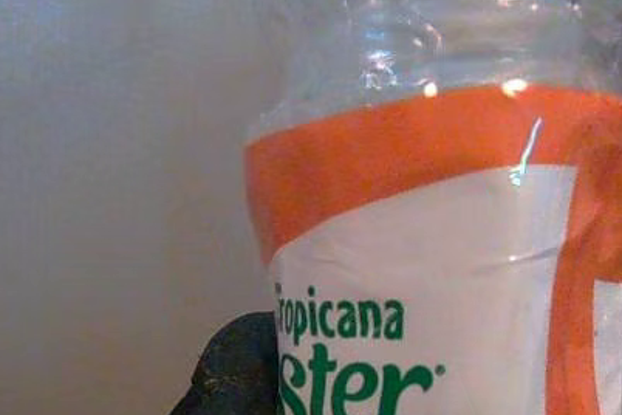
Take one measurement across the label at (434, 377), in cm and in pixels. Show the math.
Actual size ≈ 3.7 cm
Endpoints: (280, 377), (621, 377)
Size in the image = 621 - 280 = 341 px
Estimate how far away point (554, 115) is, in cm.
6.1
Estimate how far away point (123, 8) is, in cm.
23.7
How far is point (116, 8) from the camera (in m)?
0.24
